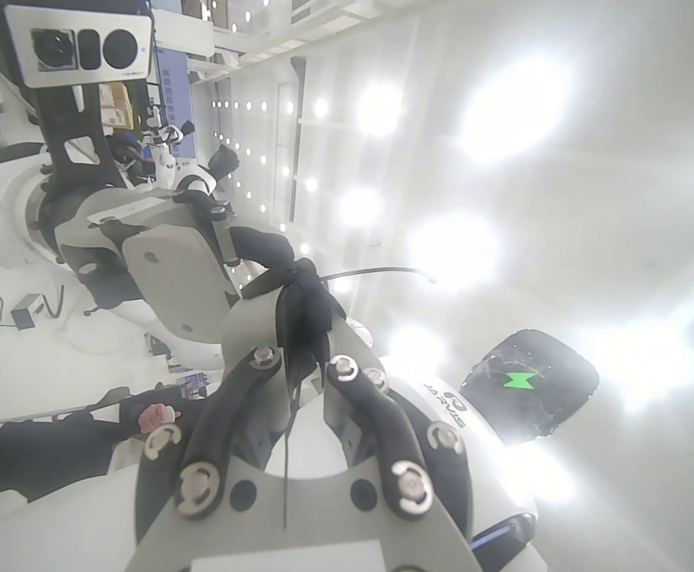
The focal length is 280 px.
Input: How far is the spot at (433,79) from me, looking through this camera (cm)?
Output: 409.0 cm.
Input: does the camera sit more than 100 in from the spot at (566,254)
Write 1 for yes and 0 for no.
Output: 1
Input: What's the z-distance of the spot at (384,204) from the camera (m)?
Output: The spot at (384,204) sits about 4.749 m away.
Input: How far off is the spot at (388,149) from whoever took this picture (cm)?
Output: The spot at (388,149) sits about 457.8 cm away.
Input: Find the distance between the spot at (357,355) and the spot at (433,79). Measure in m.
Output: I'd say 5.005 m.
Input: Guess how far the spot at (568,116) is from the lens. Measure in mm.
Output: That's 3254 mm.
